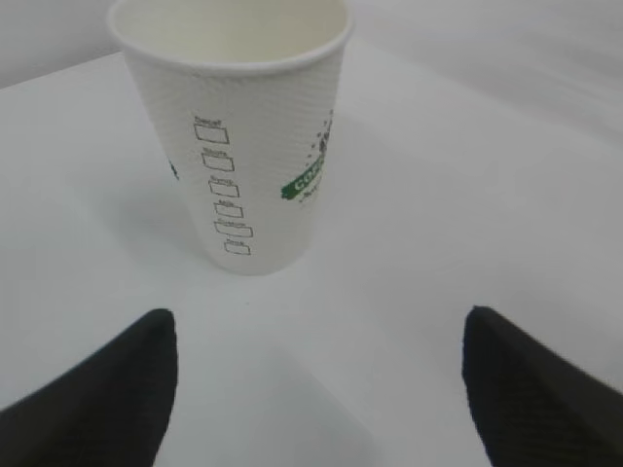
pixel (66, 315) depth (from camera) - 219 millimetres
pixel (119, 32) depth (from camera) - 158 millimetres
pixel (270, 279) depth (from camera) - 237 millimetres
pixel (295, 334) depth (from camera) - 215 millimetres
pixel (548, 73) depth (from camera) - 401 millimetres
